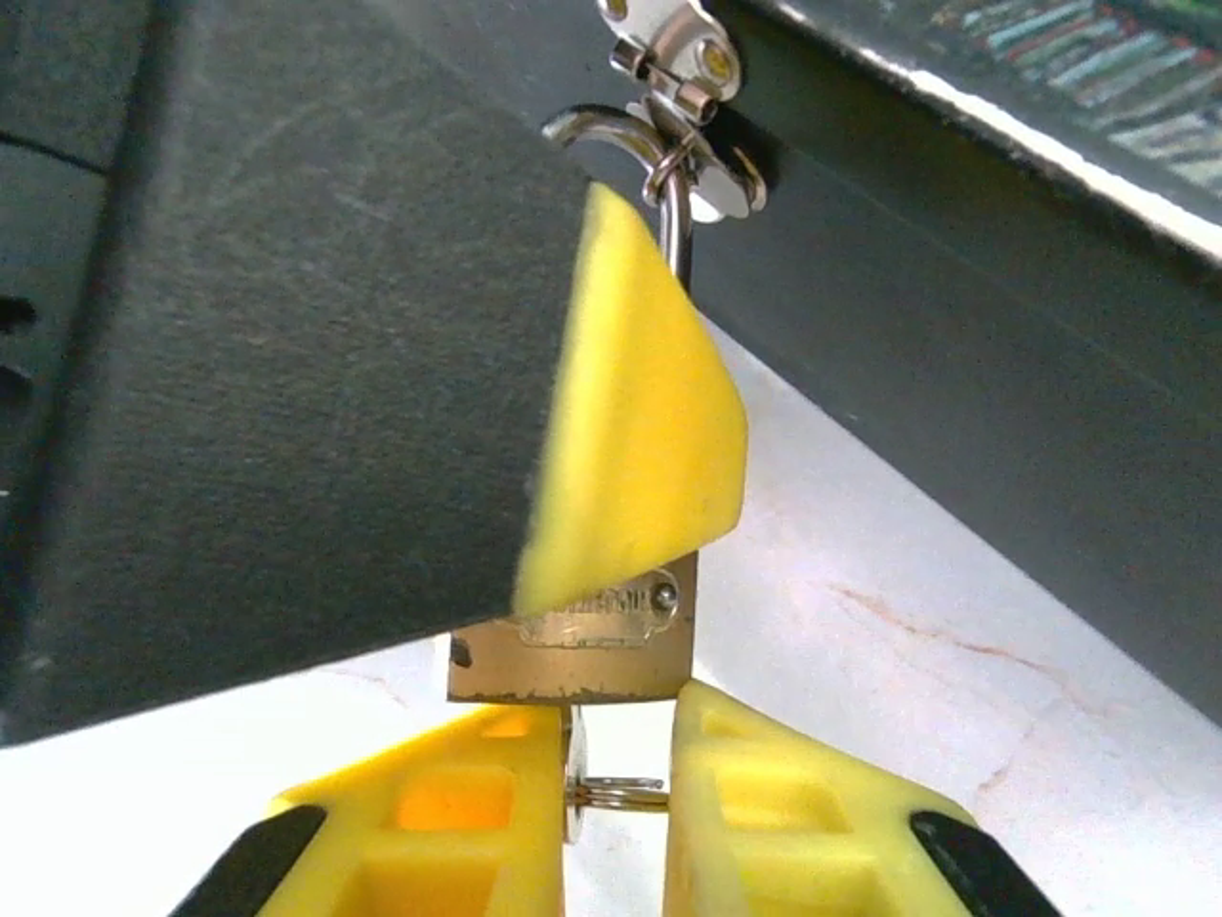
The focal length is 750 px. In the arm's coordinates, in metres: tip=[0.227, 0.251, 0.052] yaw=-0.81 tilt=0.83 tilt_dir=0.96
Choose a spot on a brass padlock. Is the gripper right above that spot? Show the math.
Brass padlock: pixel (573, 656)
Where the gripper would land: (618, 726)
Gap right in the picture ≈ 0.000 m
Gap up in the picture ≈ 0.007 m
Picture right, in the arm's axes = (cos(yaw), sin(yaw)) = (cos(-0.81), sin(-0.81)) = (0.689, -0.724)
Picture up, in the arm's axes = (-sin(yaw), cos(yaw)) = (0.724, 0.689)
Move = gap right * picture right + gap up * picture up = 0.000 * (0.689, -0.724) + 0.007 * (0.724, 0.689) = (0.005, 0.005) m
Goal = tip + move = (0.227, 0.251) + (0.005, 0.005) = (0.232, 0.256) m
Distance to move = sqrt(0.005^2 + 0.005^2) = 0.007 m
Lined up (within 0.02 m)? 0.007 < 0.02, so yes
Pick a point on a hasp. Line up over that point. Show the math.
Hasp: pixel (669, 48)
Where the gripper would land: (618, 726)
Gap right in the picture ≈ 0.012 m
Gap up in the picture ≈ 0.075 m
Picture right, in the arm's axes = (cos(yaw), sin(yaw)) = (cos(-0.81), sin(-0.81)) = (0.689, -0.724)
Picture up, in the arm's axes = (-sin(yaw), cos(yaw)) = (0.724, 0.689)
Move = gap right * picture right + gap up * picture up = 0.012 * (0.689, -0.724) + 0.075 * (0.724, 0.689) = (0.063, 0.043) m
Goal = tip + move = (0.227, 0.251) + (0.063, 0.043) = (0.290, 0.294) m
Distance to move = sqrt(0.063^2 + 0.043^2) = 0.076 m
Lined up already (within 0.02 m)? 0.076 >= 0.02, so no
